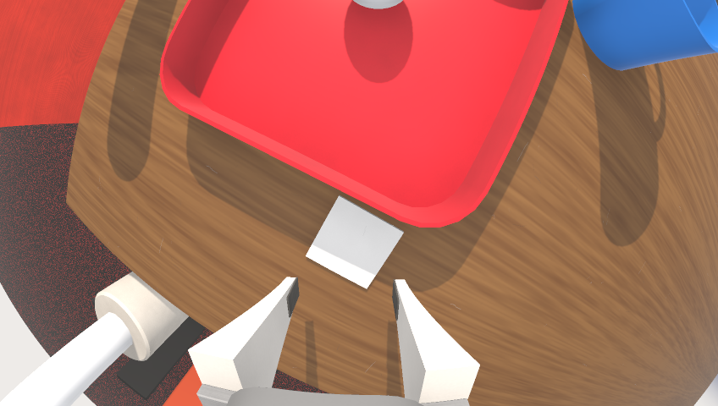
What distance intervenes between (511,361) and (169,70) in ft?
1.16

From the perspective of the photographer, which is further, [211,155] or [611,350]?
[611,350]

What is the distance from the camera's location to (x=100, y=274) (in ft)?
4.28

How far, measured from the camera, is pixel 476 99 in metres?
0.16

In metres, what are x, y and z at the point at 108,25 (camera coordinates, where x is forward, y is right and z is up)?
(0.307, -0.471, 0.334)

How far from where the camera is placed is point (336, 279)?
0.20 meters

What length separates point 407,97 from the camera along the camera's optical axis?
0.16 meters

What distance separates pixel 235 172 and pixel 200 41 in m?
0.10

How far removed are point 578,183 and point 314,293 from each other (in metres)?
0.22

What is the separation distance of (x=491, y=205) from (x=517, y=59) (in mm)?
103

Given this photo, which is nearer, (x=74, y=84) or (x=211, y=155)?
(x=211, y=155)

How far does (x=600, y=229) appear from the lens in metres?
0.18

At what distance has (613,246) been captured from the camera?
0.18m

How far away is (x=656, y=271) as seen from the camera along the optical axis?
181mm

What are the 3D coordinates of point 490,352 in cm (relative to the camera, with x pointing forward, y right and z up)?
(20.4, 11.4, -13.0)

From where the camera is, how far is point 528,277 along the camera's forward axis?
0.19m

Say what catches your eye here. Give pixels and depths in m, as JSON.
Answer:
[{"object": "tile", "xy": [354, 242], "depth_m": 0.185}]

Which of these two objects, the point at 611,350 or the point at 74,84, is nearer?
the point at 611,350
